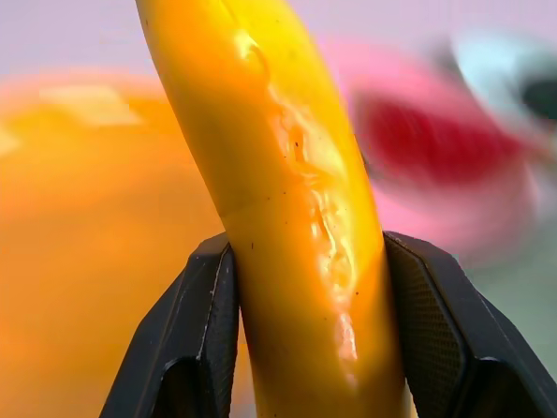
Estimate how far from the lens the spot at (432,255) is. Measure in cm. 7.7 cm
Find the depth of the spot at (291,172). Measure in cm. 7.9 cm
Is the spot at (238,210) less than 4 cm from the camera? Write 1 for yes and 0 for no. 0
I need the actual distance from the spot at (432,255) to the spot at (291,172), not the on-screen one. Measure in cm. 3.4 cm
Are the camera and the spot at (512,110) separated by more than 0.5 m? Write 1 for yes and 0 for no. 0
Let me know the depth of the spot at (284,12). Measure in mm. 88 mm
